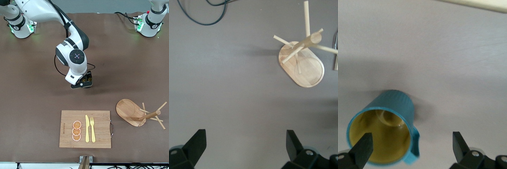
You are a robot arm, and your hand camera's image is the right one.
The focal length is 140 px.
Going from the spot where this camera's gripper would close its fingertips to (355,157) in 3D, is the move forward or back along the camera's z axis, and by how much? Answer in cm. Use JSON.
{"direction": "back", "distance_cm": 5.1}

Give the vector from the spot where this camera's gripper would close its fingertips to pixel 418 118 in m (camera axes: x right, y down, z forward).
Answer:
(0.003, 0.003, 0.092)

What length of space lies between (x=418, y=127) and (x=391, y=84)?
0.323 feet

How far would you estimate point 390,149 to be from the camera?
209 millimetres

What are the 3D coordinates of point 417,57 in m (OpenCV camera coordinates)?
(-0.009, -0.046, 0.236)

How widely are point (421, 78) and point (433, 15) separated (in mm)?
106

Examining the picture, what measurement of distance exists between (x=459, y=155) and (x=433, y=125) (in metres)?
0.14

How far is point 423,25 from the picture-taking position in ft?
0.74

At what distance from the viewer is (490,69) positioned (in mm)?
239

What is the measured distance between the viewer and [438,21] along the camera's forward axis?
225 millimetres

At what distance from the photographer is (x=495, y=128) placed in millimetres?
259

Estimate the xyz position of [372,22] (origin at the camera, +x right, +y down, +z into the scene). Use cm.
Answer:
(-8.5, -10.4, 22.7)

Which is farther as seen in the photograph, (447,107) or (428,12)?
(447,107)

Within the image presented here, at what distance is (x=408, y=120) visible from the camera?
6.98 inches

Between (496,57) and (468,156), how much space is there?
192mm

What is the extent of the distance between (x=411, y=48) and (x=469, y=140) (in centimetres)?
20.5

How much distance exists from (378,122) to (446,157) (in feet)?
0.50

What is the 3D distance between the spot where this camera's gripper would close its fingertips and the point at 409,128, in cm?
1.4

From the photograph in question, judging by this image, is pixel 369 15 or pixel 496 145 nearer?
pixel 369 15

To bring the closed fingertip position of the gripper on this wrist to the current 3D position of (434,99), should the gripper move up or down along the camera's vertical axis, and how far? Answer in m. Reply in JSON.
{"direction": "up", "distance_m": 0.032}

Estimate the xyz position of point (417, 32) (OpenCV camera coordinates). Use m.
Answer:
(-0.009, -0.088, 0.228)

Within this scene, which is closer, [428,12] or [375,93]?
[428,12]

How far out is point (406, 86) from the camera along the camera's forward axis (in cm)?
24.6

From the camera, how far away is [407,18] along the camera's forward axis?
0.22 meters

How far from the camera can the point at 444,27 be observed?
22.6cm
